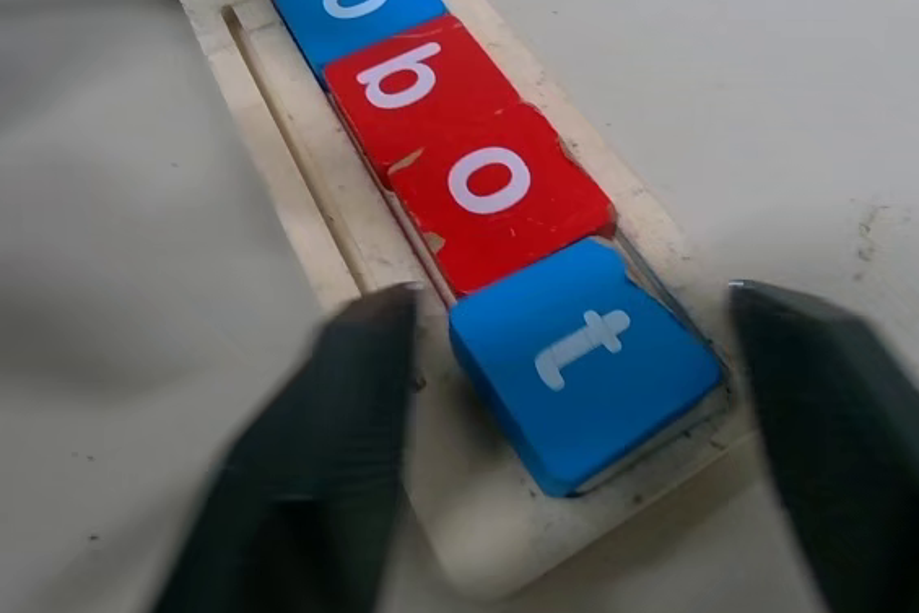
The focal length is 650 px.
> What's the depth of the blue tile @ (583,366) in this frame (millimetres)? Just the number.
93
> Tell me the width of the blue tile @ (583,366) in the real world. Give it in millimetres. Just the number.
30
